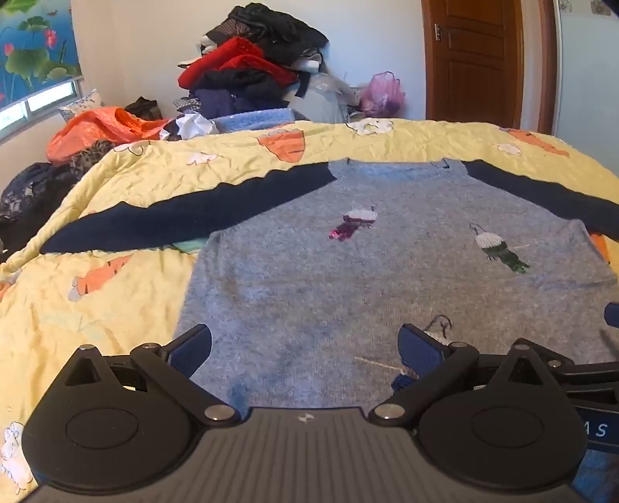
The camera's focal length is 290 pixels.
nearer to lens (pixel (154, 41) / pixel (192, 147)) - pixel (192, 147)
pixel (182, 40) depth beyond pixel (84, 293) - 1.51m
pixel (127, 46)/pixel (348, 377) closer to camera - pixel (348, 377)
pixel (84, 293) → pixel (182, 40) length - 2.50m
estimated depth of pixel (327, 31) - 1.68m
